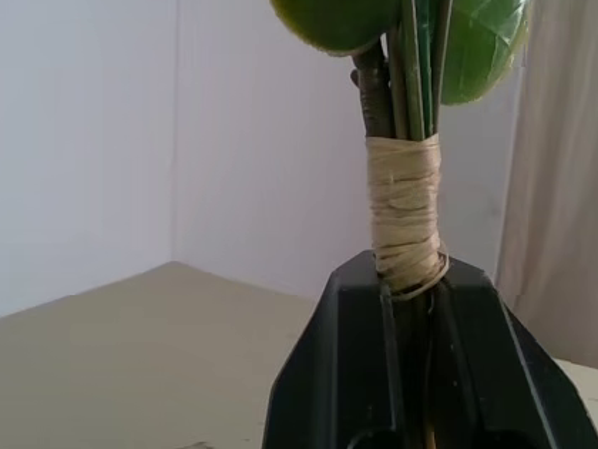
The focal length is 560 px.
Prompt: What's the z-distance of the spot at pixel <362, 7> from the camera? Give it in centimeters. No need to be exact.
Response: Roughly 8 cm.

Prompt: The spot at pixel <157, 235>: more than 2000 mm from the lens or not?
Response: No.

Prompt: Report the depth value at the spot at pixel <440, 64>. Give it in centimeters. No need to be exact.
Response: Roughly 8 cm.

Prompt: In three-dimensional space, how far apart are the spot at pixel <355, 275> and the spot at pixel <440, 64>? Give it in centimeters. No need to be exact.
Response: Roughly 3 cm.

